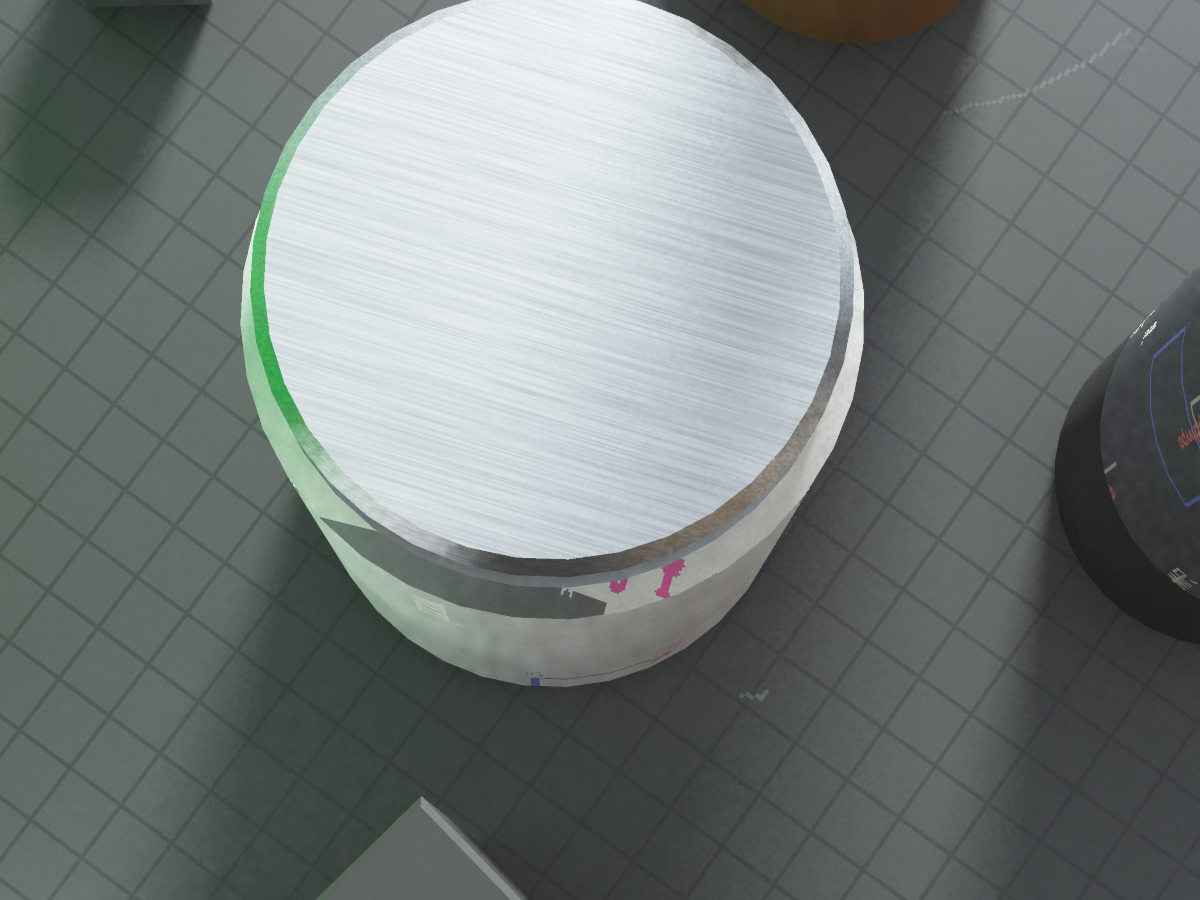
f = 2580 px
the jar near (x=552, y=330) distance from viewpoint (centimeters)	33.0
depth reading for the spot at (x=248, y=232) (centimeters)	46.9
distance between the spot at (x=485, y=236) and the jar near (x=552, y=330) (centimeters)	1.5
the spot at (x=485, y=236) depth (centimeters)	33.2
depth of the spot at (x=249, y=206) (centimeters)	47.0
